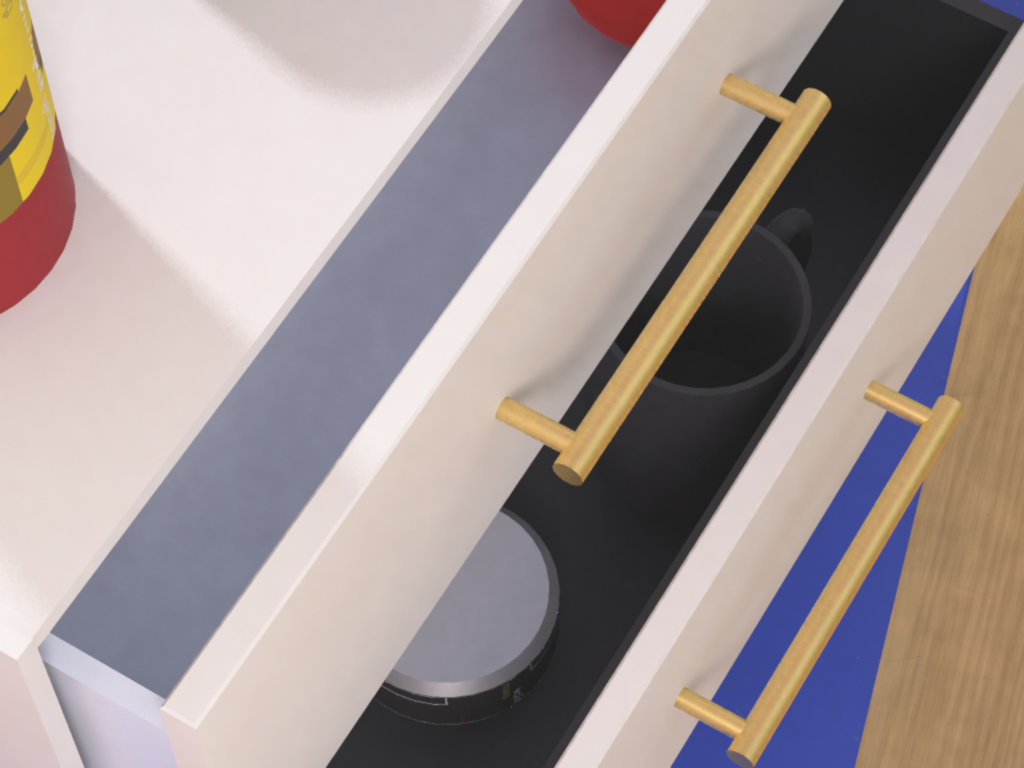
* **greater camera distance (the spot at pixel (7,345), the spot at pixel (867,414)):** The spot at pixel (867,414).
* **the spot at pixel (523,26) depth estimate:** 1.002 m.
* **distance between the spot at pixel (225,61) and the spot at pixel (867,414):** 0.338 m.
